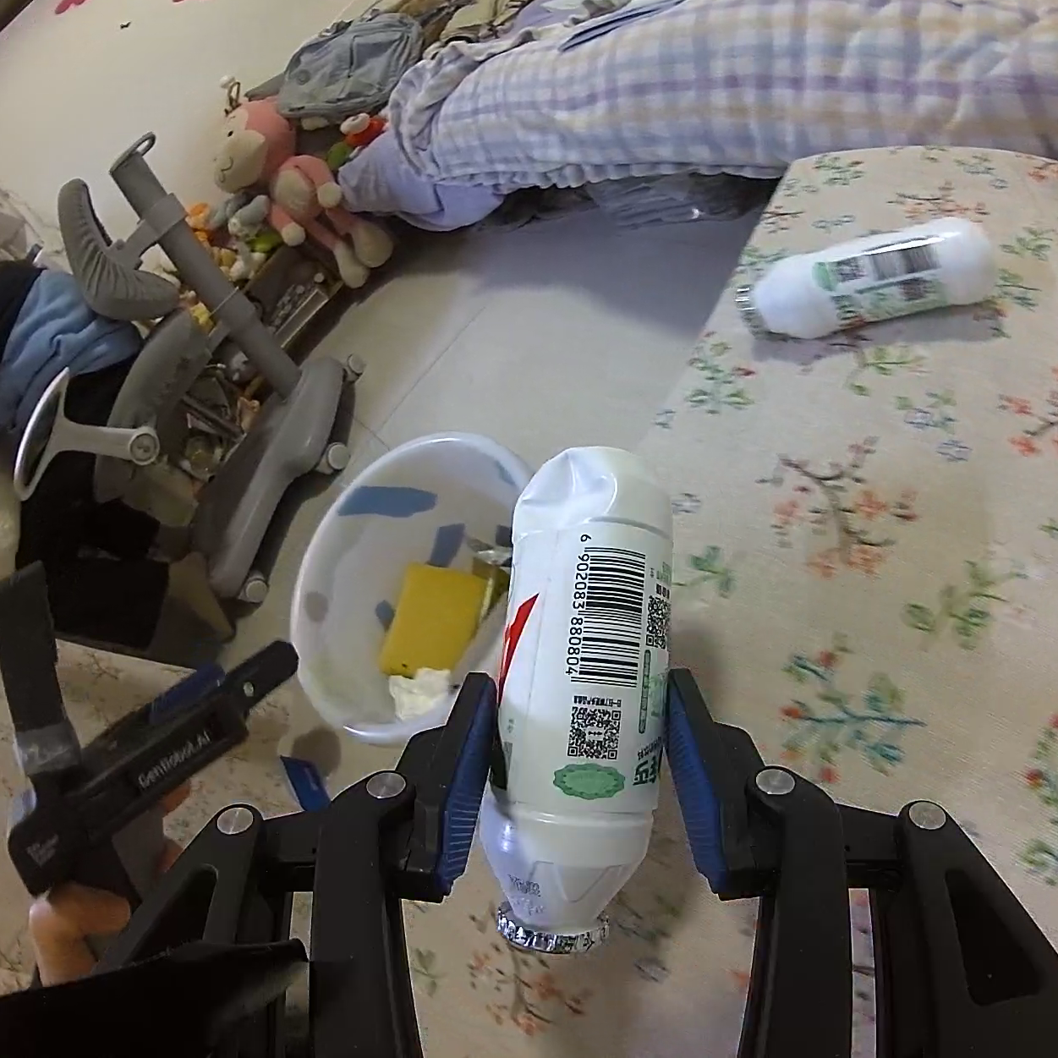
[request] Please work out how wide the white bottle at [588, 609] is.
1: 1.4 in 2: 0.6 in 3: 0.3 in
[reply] 1
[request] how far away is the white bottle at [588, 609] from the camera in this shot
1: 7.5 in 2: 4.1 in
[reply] 2
